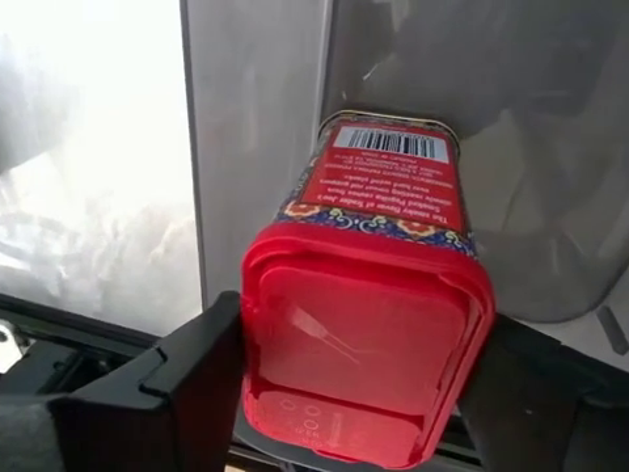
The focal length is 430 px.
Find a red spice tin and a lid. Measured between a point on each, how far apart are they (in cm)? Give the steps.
Red spice tin: pixel (370, 342), depth ≈ 7.9 cm
Lid: pixel (256, 348), depth ≈ 8.6 cm
Offset across the image ≈ 2.2 cm
Depth offset = 8.6 - 7.9 = 0.7 cm
Total distance = √(offset across the image² + depth offset²) = √(2.2² + 0.7²) = 2.3 cm
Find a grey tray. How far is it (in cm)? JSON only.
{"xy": [612, 156], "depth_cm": 14.6}
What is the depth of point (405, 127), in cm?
13.8
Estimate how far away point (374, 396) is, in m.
0.086
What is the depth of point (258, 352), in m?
0.087
